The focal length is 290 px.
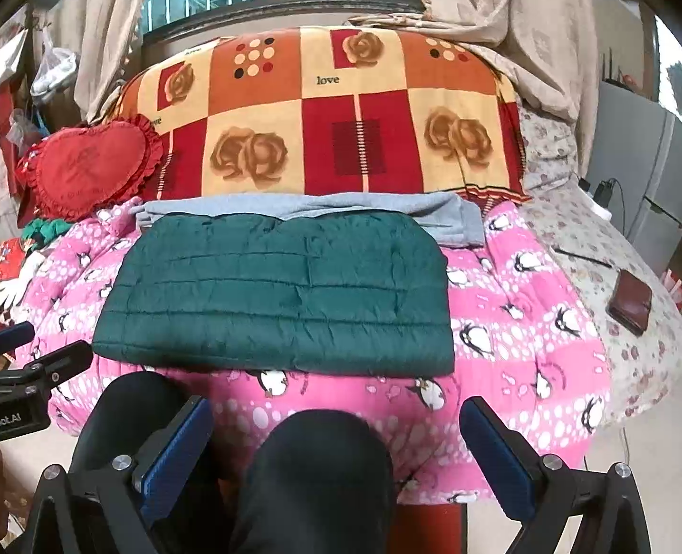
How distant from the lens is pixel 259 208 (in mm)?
624

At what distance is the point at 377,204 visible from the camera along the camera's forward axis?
61.7 cm

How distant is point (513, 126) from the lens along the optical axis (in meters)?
0.590

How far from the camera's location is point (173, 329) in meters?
0.290

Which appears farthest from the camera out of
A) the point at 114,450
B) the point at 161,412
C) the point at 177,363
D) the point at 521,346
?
the point at 521,346

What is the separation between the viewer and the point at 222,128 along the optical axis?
2.135 ft

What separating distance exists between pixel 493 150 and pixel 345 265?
541 millimetres

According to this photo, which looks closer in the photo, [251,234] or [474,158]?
[251,234]

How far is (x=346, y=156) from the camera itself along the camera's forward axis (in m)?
0.652

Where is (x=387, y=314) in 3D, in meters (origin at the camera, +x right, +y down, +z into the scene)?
(0.050, 0.039, 0.309)

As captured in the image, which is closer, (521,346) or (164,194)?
(521,346)

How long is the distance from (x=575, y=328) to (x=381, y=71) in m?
0.687

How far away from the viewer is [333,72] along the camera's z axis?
0.611 meters

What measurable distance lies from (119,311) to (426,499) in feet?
1.506

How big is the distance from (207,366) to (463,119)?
744 mm

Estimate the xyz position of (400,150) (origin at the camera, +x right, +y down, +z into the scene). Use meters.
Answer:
(0.140, -0.300, 0.641)

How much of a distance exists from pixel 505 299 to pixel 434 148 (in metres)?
0.398

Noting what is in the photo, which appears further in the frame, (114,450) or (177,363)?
(177,363)

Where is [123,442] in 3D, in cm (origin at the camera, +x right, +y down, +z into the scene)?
(-20.4, 14.6, 18.6)

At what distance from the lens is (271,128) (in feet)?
2.120

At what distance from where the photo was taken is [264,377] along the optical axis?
0.320m

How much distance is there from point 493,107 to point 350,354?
2.330 ft

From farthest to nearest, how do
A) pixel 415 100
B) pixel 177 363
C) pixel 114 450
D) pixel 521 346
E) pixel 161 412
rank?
1. pixel 415 100
2. pixel 521 346
3. pixel 177 363
4. pixel 161 412
5. pixel 114 450
